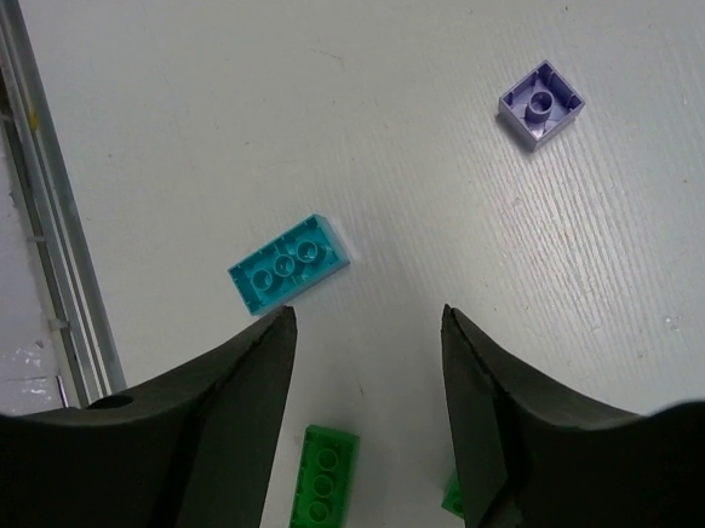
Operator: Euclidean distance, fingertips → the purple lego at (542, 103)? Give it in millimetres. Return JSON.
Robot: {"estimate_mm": 175}
